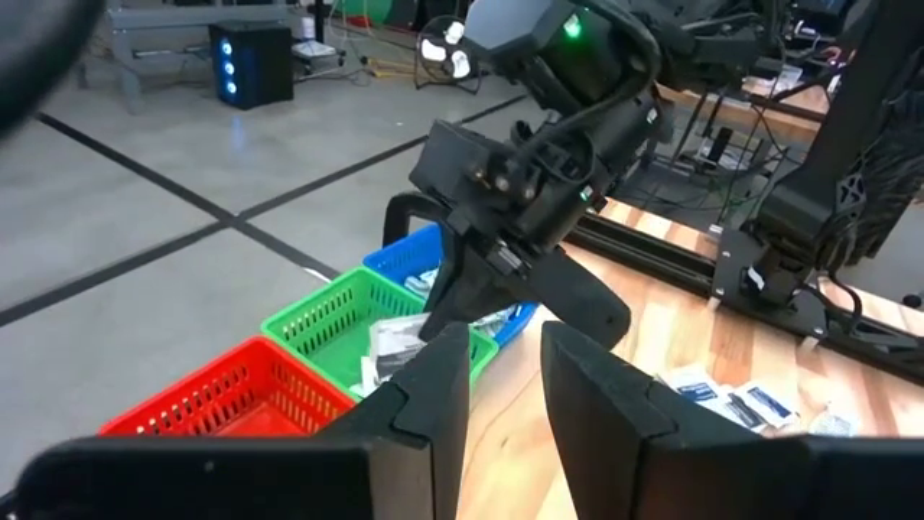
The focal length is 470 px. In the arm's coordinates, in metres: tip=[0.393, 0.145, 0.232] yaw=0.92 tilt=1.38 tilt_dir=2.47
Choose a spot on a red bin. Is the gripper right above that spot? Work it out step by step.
Red bin: at (217, 397)
Spot straight below the gripper: below the picture
Offset right in the picture ≈ -0.164 m
Offset up in the picture ≈ 0.144 m
Picture right, in the arm's axes = (cos(yaw), sin(yaw)) = (cos(0.92), sin(0.92)) = (0.606, 0.796)
Picture up, in the arm's axes = (-sin(yaw), cos(yaw)) = (-0.796, 0.606)
Move = offset right × picture right + offset up × picture up = -0.164 × (0.606, 0.796) + 0.144 × (-0.796, 0.606) = (-0.214, -0.043) m
Goal = tip + move = (0.393, 0.145) + (-0.214, -0.043) = (0.179, 0.102) m
Distance to move = √((-0.214)² + (-0.043)²) = 0.218 m
Lined up (within 0.02 m)? 0.218 ≥ 0.02, so no
